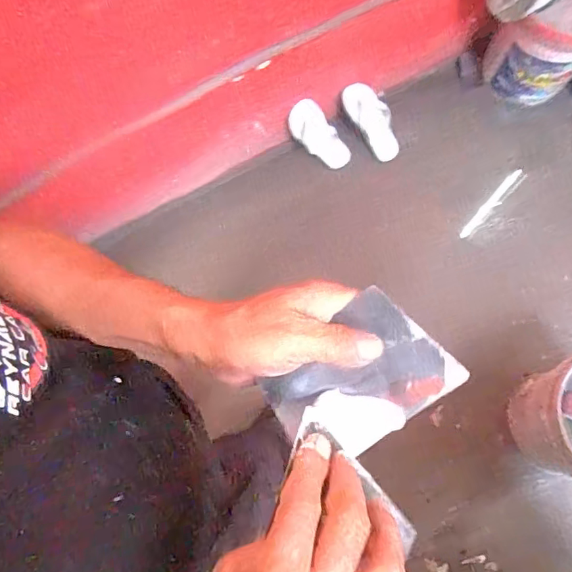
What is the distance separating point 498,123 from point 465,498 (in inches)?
47.05

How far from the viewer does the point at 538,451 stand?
1290mm

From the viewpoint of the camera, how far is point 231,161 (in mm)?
1566

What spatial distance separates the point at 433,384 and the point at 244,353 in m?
0.128

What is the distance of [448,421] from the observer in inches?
55.12

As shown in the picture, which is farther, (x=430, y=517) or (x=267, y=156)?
(x=267, y=156)

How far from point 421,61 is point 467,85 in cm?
21.1

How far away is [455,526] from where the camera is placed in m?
1.282

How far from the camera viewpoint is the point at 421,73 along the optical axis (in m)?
1.610

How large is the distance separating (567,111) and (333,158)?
802 millimetres

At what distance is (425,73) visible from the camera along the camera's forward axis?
1609mm

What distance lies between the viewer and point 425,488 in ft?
4.418

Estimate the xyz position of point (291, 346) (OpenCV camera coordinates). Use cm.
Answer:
(0.3, 3.6, 30.2)

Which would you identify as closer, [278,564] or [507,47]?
[278,564]

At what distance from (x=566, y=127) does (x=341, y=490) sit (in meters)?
1.740

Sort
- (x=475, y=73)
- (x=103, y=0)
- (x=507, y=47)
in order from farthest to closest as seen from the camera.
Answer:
(x=475, y=73)
(x=507, y=47)
(x=103, y=0)

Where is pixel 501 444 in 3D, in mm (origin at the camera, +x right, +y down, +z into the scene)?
(563, 415, 1315)

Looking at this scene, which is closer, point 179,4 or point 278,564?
point 278,564

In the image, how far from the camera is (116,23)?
868mm

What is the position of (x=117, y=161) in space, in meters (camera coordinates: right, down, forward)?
(-0.433, -0.320, 1.291)

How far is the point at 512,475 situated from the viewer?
4.204ft

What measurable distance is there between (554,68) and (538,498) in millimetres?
1216

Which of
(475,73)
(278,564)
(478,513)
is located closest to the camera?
(278,564)
